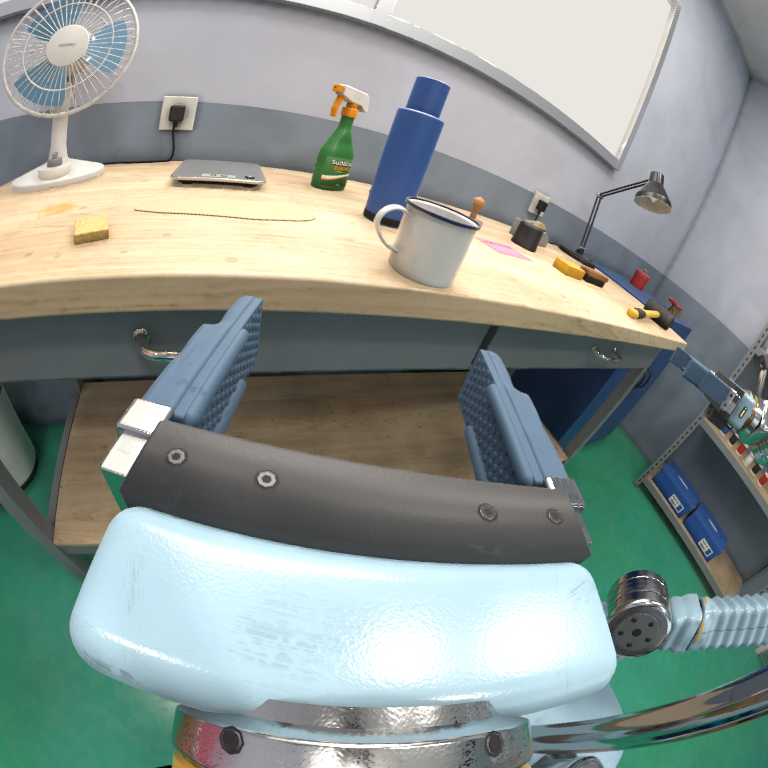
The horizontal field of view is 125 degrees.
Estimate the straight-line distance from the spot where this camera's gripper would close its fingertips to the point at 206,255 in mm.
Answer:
232

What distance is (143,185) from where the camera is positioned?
1.390ft

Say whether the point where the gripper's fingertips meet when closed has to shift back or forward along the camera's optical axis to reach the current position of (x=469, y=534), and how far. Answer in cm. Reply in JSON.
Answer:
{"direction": "back", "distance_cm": 9.2}

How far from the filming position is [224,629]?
0.036 m

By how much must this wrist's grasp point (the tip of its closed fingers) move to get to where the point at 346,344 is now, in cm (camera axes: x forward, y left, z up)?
(29.8, 4.1, 3.6)

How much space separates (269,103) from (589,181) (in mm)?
1193

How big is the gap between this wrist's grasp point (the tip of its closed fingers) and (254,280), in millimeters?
185

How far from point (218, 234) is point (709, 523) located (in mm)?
2436

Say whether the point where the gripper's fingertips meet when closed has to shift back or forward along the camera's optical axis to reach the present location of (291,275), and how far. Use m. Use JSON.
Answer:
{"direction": "forward", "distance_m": 0.147}

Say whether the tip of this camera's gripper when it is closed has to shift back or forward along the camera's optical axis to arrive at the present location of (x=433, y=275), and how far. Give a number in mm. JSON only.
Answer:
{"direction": "forward", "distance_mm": 208}

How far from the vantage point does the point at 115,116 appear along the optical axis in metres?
0.469

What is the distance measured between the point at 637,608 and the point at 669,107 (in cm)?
192.5

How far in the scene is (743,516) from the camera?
1.247 m

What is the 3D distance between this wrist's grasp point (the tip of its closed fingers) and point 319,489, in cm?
9.8

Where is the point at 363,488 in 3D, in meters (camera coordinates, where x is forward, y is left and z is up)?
(0.064, 0.004, -0.019)

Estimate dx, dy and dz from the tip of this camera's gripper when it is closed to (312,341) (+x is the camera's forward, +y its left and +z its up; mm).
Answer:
(274, 81, 38)

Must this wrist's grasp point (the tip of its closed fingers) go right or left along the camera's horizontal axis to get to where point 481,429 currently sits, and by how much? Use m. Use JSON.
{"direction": "right", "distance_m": 0.045}

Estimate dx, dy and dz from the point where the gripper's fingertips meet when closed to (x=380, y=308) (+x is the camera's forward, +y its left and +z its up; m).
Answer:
(0.207, -0.004, 0.063)

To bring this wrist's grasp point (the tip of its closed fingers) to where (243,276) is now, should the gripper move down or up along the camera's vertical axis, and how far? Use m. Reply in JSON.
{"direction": "up", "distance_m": 0.078}

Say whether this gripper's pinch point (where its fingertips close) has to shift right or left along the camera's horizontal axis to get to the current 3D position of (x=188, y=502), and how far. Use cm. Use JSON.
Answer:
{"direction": "left", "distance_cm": 2.5}
